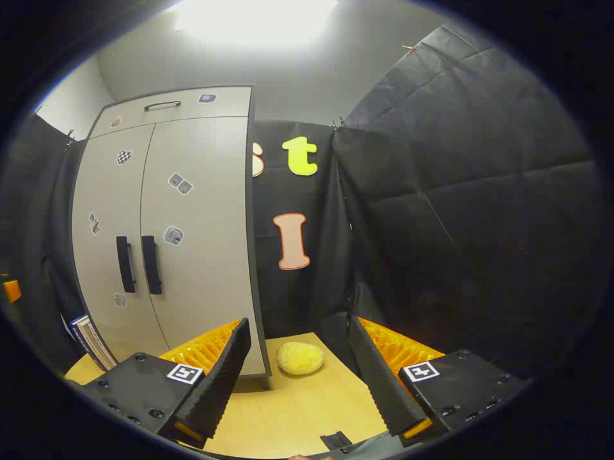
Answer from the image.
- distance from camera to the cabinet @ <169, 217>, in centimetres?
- 37.4cm
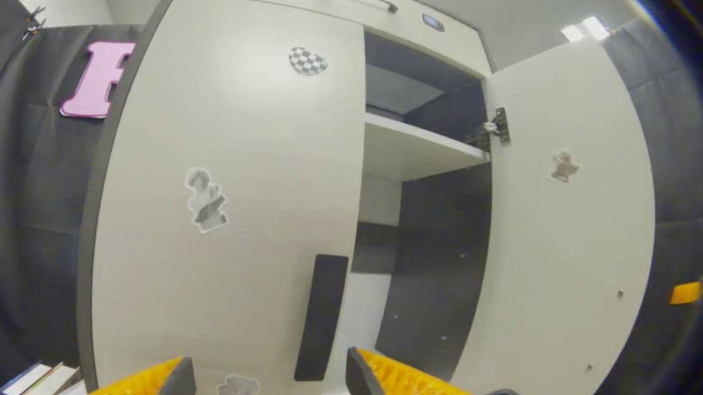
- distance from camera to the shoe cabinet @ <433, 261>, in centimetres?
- 59.4cm
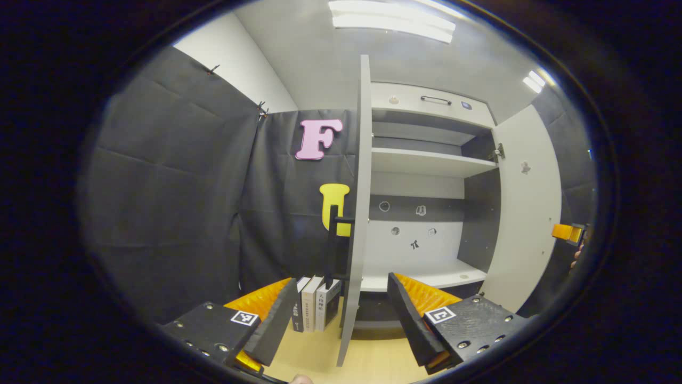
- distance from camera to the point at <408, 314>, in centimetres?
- 7.4cm
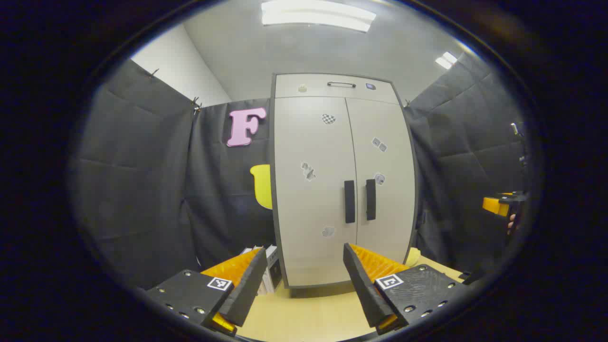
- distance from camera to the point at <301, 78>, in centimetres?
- 52.4cm
